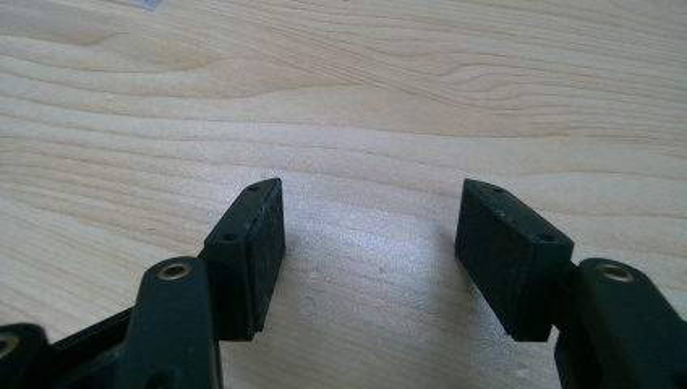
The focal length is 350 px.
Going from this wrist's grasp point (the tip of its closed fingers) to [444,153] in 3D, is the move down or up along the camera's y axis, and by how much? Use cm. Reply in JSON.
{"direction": "up", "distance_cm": 2.1}

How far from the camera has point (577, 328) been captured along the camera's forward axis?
6.3cm

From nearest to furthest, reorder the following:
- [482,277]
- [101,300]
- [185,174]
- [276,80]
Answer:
[482,277]
[101,300]
[185,174]
[276,80]

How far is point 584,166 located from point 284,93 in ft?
0.378

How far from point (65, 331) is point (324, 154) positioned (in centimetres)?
9.4

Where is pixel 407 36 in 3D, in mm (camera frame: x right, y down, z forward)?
(29, -71, 158)

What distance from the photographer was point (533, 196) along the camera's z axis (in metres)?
0.120

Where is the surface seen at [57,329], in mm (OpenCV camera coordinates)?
(-81, 39, 100)

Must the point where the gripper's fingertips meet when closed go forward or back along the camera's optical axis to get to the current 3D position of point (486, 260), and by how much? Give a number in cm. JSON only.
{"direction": "back", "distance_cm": 3.1}

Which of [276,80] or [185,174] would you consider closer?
[185,174]

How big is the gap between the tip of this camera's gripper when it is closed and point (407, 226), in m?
0.013

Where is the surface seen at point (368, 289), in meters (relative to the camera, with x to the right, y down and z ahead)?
(0.008, 0.028, 0.105)

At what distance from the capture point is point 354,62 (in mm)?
150

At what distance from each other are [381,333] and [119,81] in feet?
0.462

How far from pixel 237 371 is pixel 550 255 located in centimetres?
8.2

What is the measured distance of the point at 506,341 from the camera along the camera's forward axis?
9.8 centimetres

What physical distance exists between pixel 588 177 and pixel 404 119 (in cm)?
6.8

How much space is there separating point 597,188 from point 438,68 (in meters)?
0.075

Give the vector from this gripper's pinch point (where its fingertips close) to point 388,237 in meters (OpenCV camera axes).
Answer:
(0.006, 0.007, 0.000)

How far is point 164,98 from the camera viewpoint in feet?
0.459

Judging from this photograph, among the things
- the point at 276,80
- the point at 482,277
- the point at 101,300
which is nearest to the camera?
the point at 482,277

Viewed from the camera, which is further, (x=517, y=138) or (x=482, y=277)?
(x=517, y=138)

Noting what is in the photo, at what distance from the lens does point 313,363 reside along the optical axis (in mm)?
96

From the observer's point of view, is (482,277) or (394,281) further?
(394,281)

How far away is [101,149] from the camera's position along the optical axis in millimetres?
128

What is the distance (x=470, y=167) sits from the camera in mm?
125

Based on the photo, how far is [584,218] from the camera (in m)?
0.116
